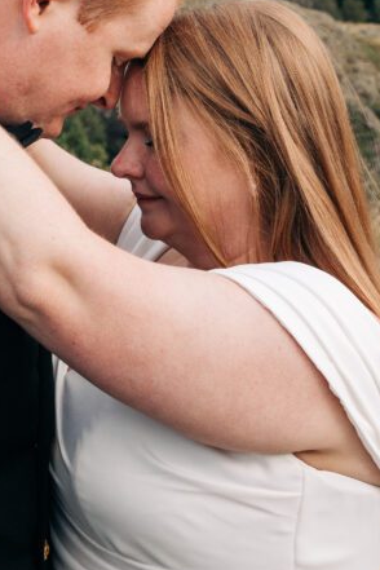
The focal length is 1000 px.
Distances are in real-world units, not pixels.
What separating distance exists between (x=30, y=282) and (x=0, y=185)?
0.18m

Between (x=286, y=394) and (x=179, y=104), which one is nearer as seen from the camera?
(x=286, y=394)

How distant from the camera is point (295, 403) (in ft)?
6.04

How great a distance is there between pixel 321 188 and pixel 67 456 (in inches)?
31.4

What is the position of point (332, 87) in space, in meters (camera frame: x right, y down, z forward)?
(0.32, -0.45, 2.25)

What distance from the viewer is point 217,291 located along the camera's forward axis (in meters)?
1.81

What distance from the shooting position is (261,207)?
7.43 ft

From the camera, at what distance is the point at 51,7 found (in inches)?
79.4

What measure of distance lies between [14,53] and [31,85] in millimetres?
96

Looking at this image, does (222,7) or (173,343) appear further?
(222,7)

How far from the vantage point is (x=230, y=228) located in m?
2.33

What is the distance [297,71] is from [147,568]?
108cm

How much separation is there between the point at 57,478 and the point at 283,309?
0.65m

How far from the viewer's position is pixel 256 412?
5.93 ft

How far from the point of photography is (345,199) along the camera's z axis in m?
2.26

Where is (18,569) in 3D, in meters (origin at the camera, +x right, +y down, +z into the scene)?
(-0.34, 0.56, 2.04)

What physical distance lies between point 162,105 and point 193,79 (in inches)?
3.6

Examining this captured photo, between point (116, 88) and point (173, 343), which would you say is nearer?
point (173, 343)

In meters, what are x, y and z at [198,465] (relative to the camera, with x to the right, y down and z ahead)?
(0.01, 0.33, 1.89)

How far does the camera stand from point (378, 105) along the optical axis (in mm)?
19962

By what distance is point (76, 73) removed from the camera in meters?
2.15
